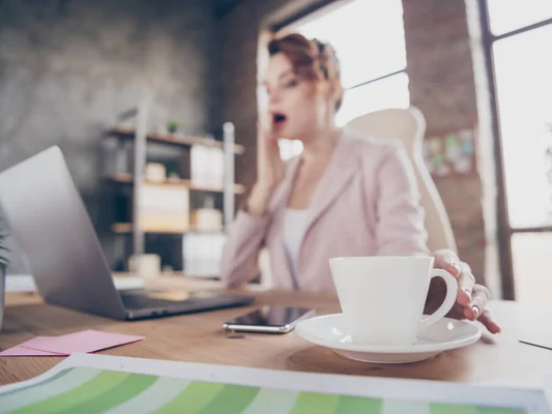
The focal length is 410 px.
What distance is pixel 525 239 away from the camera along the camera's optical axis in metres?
2.73

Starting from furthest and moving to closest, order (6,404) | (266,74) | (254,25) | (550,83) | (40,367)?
(254,25), (550,83), (266,74), (40,367), (6,404)

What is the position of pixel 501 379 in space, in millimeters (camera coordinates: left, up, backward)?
(-186, -142, -335)

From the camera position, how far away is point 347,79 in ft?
12.1

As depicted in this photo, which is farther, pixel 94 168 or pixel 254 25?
pixel 254 25

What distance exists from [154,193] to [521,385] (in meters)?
3.33

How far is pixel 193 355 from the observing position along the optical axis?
427 mm

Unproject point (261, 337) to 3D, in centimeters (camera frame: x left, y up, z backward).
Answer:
(2, -16, -50)

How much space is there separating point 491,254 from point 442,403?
8.98ft

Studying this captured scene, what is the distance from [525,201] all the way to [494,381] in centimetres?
283

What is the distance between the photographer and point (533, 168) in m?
2.69

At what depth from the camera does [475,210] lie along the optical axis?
268 centimetres

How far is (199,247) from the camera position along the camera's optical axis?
11.9 feet

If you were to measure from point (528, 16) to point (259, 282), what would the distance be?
2.82 metres

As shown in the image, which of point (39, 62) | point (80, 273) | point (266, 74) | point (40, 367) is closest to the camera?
point (40, 367)

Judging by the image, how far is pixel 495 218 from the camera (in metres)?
2.74

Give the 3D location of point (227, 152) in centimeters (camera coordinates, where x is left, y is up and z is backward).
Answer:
(46, 52, -390)

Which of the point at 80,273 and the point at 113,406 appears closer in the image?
the point at 113,406

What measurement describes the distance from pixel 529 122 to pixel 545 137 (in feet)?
0.58

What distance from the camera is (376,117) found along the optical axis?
1.62 meters

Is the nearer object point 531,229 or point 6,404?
point 6,404

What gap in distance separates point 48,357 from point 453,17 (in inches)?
126

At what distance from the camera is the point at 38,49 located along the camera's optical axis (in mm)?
3348
